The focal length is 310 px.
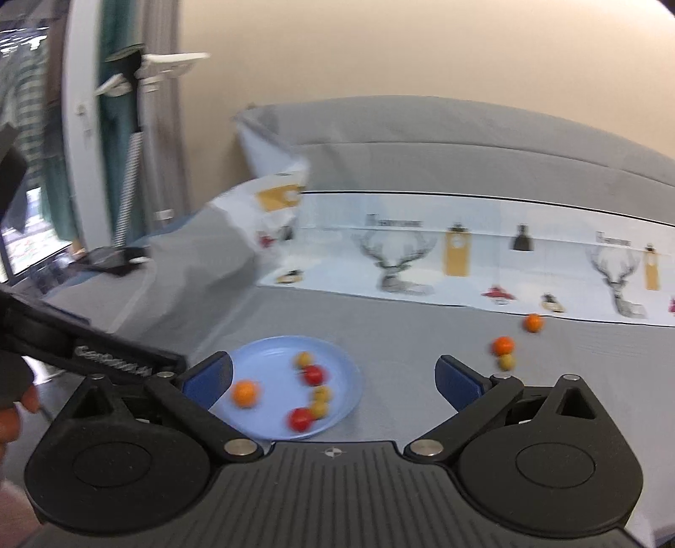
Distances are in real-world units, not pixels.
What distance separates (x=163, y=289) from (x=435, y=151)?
2.087 feet

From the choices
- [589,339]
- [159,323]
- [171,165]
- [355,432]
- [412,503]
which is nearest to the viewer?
[412,503]

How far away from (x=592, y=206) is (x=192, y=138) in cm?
130.4

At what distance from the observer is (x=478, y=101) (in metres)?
0.62

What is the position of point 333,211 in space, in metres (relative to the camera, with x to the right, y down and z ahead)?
(-0.006, -0.176, 0.771)

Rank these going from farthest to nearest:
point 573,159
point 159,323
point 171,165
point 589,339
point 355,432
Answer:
point 171,165
point 573,159
point 589,339
point 159,323
point 355,432

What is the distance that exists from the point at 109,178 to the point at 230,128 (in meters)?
0.46

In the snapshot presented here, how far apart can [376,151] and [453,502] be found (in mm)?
758

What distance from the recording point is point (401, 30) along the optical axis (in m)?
0.66

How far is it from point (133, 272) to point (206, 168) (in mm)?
782

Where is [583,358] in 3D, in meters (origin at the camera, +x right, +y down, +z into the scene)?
(0.449, 0.137, 0.431)

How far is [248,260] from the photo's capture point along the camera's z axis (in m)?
0.63

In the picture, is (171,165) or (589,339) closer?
(589,339)

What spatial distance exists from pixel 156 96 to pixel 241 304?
27.88 inches

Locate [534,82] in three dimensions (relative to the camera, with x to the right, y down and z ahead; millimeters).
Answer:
(538, -543, 599)

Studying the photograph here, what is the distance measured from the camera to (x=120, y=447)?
0.05 metres

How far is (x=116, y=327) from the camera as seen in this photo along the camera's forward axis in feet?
1.08

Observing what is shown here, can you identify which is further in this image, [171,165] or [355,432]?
[171,165]

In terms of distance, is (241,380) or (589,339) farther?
(589,339)

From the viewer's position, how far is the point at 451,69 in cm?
67.0

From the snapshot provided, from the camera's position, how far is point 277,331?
55.4 centimetres

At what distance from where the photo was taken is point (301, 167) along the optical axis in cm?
72.1

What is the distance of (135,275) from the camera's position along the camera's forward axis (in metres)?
0.40
